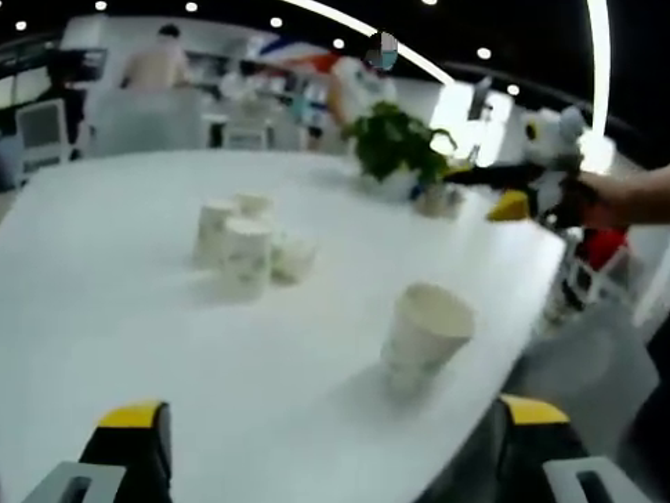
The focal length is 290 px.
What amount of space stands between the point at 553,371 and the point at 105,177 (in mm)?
1012

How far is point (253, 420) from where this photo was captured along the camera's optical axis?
0.198 metres

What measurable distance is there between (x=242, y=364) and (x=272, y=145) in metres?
2.960

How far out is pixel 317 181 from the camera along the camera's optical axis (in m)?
0.907

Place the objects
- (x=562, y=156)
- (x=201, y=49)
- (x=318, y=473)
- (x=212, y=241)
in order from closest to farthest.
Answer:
(x=318, y=473), (x=562, y=156), (x=212, y=241), (x=201, y=49)

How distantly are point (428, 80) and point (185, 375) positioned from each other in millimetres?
6206

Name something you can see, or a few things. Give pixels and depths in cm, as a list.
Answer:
- single paper cup (427, 340): 21.2 cm
- white bench (101, 311): 24.1 cm
- potted plant (394, 149): 80.5 cm

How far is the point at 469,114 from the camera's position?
6.365 feet

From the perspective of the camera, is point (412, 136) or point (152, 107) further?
point (152, 107)

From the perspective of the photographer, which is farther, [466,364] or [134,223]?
[134,223]

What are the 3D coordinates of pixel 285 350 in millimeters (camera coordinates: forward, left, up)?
(277, 49, -97)

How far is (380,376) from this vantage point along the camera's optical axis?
0.274m

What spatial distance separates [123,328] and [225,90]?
4495 millimetres

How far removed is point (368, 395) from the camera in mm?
249

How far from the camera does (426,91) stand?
16.513 ft

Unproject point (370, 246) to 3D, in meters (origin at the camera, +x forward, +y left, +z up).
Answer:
(0.554, -0.068, 0.009)

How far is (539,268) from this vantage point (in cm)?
77.9

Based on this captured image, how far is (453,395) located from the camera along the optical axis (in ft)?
0.879
